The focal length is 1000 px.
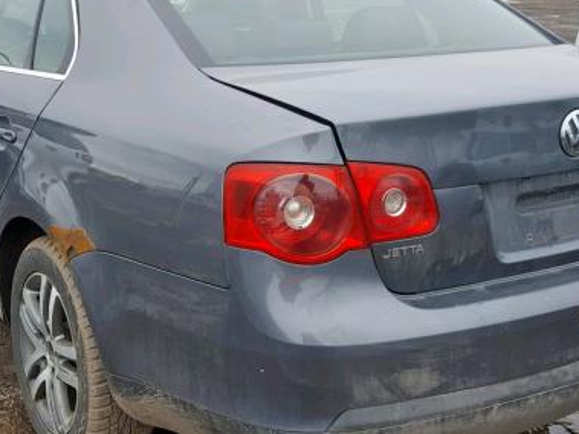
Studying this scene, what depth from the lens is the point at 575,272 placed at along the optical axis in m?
2.47

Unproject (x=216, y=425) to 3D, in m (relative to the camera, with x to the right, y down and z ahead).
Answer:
(-0.17, 0.49, 2.35)

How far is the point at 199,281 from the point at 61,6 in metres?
1.24

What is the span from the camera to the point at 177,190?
2.35 meters

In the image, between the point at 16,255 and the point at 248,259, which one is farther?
the point at 16,255

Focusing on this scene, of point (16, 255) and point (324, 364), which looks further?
point (16, 255)

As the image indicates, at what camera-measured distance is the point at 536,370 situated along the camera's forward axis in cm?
238

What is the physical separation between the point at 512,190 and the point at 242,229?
26.0 inches

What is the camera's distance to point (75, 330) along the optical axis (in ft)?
8.99

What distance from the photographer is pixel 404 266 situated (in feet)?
7.41

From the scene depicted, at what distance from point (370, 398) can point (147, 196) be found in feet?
2.39

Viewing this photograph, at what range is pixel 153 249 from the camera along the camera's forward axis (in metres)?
2.41

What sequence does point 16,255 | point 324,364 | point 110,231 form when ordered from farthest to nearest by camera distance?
1. point 16,255
2. point 110,231
3. point 324,364

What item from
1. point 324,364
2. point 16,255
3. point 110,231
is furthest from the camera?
point 16,255

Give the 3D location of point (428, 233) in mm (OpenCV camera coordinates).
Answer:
(313, 36, 2267)

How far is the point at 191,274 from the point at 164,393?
0.34m

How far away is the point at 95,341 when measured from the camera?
266 centimetres

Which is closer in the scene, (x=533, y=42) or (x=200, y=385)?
(x=200, y=385)

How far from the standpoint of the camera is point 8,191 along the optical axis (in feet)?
9.98

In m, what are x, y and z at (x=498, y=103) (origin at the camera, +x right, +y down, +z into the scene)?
(0.49, -0.27, 2.38)

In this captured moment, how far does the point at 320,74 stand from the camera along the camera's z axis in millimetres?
2601

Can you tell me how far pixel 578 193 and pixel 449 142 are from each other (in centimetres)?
43

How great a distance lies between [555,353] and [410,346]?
1.37ft
